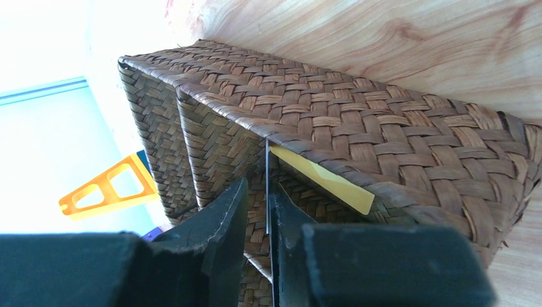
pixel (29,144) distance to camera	812mm
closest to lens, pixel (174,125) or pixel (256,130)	Pixel (256,130)
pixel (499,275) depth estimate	135mm
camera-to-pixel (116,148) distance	940mm
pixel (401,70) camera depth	133mm
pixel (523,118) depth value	106mm
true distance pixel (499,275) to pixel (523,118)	82mm
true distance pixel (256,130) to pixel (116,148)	983mm
